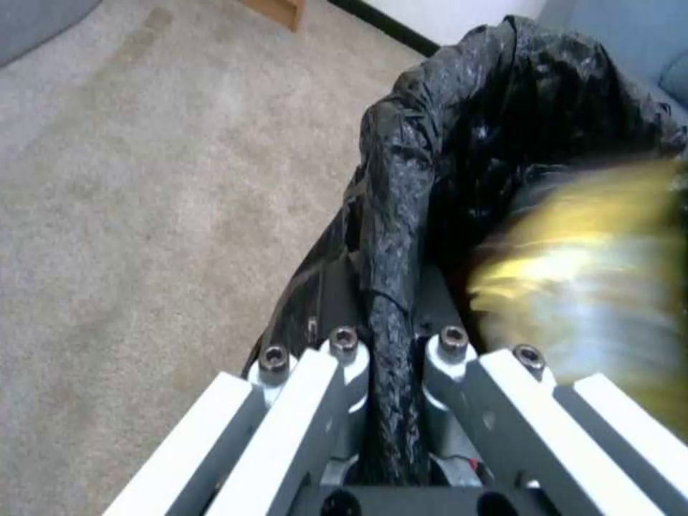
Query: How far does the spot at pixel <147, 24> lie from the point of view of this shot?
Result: around 748 mm
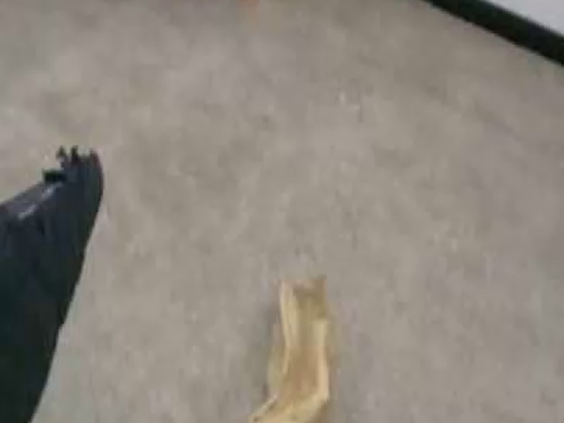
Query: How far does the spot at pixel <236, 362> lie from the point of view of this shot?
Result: around 693 mm
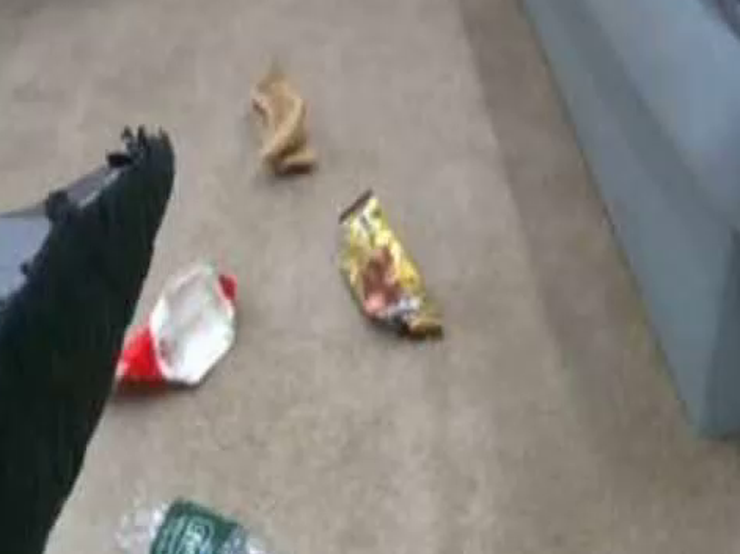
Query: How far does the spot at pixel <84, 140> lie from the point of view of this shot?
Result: around 1144 mm
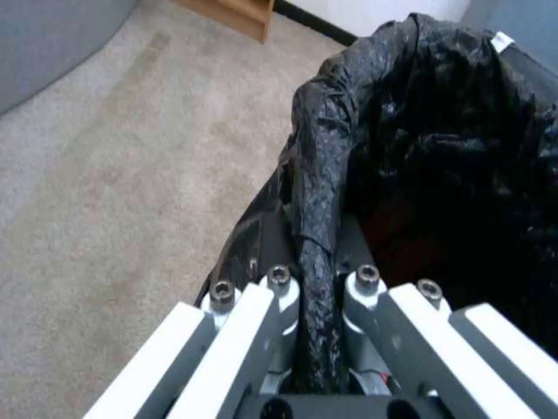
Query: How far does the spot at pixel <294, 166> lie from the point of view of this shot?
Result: around 115 mm
